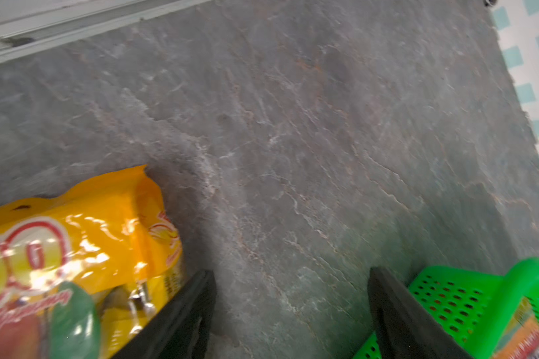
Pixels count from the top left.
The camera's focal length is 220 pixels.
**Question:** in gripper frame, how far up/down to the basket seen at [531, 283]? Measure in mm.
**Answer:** 63 millimeters down

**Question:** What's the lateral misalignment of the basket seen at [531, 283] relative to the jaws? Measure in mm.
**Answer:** 178 millimeters to the right

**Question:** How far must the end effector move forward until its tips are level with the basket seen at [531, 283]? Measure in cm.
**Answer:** about 4.3 centimeters

